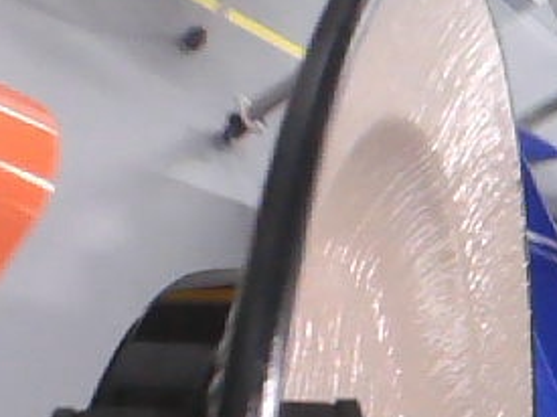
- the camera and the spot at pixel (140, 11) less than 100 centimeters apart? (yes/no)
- no
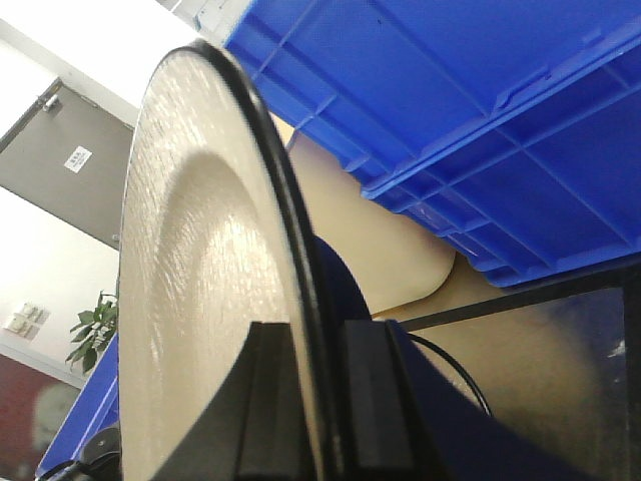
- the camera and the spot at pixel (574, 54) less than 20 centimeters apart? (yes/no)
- no
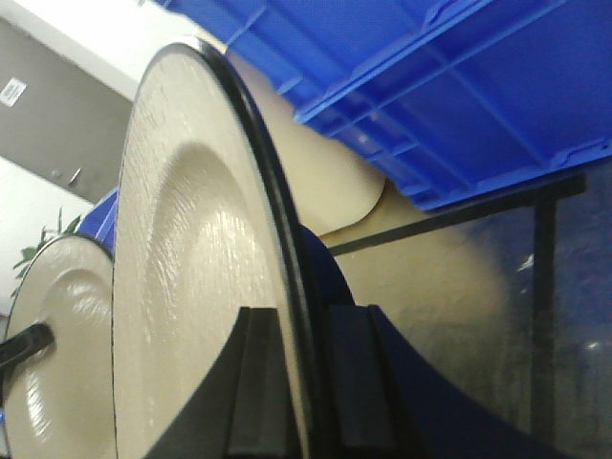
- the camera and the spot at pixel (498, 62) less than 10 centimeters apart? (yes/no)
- no
